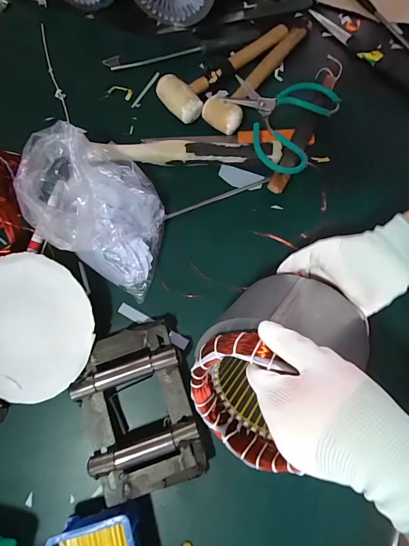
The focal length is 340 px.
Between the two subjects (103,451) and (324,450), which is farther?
(103,451)

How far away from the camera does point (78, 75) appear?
57.3cm

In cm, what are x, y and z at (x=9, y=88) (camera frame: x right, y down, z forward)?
(-32.8, -31.0, 56.9)

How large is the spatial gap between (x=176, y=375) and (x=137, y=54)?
0.541m

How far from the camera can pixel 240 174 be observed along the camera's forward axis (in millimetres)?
528

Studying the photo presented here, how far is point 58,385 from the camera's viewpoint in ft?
1.447

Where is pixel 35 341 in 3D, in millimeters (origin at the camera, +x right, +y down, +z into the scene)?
(-226, 91, 453)

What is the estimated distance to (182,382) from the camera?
17.08 inches

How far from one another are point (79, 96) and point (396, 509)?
2.152 ft

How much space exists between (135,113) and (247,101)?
0.606ft

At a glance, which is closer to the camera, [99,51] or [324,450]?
[324,450]

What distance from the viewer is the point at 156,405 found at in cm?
46.9

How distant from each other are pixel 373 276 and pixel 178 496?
1.211 ft

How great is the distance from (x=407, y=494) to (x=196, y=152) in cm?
45.6

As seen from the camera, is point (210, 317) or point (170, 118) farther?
point (170, 118)

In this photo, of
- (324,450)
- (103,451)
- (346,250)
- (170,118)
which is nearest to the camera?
(324,450)

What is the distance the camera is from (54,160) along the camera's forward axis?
47.6 centimetres

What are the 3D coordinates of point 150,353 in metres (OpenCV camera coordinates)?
(-0.071, 0.104, 0.440)

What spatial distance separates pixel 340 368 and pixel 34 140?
0.476m

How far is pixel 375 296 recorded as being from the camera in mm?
353

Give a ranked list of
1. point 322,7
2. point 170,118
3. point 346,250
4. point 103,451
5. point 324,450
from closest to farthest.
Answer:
point 324,450, point 346,250, point 103,451, point 170,118, point 322,7

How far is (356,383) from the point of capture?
0.751 ft

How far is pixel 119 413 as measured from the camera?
0.452 m
